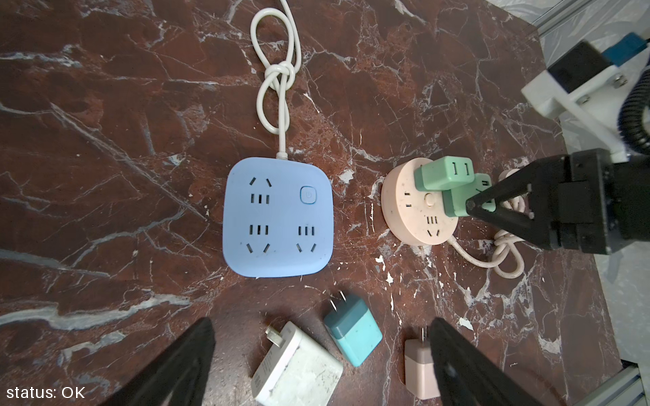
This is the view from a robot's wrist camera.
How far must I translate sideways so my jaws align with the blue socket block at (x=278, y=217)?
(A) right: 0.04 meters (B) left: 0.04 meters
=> (B)
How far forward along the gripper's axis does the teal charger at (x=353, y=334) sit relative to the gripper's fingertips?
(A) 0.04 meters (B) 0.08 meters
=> (B)
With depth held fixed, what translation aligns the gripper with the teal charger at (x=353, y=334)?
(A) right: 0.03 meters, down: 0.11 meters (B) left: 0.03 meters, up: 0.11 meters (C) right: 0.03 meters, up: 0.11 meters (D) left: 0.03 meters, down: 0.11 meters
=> (A)
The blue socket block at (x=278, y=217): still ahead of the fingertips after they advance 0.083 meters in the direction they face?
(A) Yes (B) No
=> (A)
